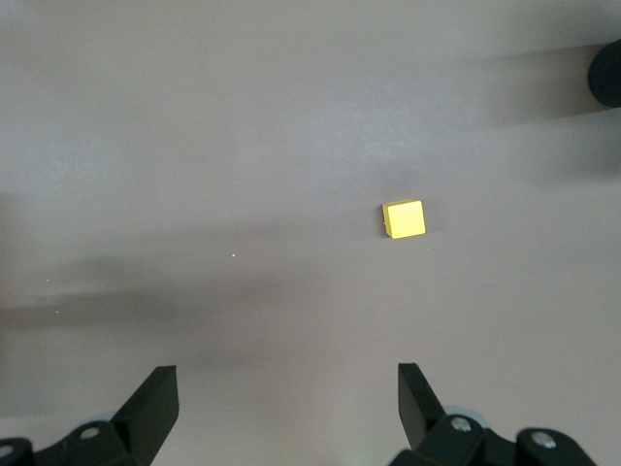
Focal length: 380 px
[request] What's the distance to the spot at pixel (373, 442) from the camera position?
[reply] 66.2 cm
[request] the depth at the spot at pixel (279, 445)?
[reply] 66.4 cm
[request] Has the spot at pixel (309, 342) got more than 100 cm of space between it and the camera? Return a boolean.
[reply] False
